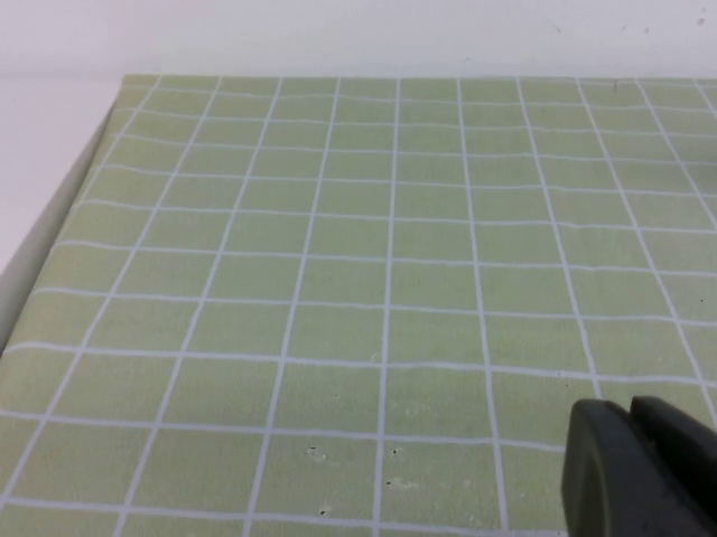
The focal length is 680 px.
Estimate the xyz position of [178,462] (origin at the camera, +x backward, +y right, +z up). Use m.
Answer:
(-0.273, -0.070, -0.072)

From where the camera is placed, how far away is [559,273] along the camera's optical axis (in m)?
0.374

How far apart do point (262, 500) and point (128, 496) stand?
0.167 ft

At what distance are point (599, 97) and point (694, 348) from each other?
27.0 cm

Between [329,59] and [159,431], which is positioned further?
[329,59]

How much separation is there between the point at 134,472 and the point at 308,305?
0.387 feet

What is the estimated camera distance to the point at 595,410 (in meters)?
0.105

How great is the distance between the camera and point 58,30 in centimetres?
54.0

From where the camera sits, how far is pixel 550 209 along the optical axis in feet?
1.380

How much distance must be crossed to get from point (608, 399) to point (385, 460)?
10.7 centimetres

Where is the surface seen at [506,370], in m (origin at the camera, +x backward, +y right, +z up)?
(-0.318, 0.071, -0.041)

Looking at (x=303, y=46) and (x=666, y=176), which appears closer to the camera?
(x=666, y=176)

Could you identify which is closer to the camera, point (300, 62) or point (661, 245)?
point (661, 245)

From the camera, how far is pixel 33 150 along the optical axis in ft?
1.470

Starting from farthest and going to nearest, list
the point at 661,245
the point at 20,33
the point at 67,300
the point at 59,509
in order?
the point at 20,33 → the point at 661,245 → the point at 67,300 → the point at 59,509

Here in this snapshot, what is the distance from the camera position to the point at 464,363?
32.1 centimetres

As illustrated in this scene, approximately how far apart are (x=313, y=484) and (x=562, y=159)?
0.302 metres

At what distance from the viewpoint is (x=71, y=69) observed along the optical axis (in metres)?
0.559

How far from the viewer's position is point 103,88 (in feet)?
1.712

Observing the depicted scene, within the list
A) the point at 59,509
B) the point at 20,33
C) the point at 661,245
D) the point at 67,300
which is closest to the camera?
the point at 59,509

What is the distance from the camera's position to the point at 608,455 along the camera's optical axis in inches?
3.57

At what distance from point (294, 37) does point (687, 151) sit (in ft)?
1.004

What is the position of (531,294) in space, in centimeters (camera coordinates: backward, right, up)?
(-36.0, 9.4, -0.6)
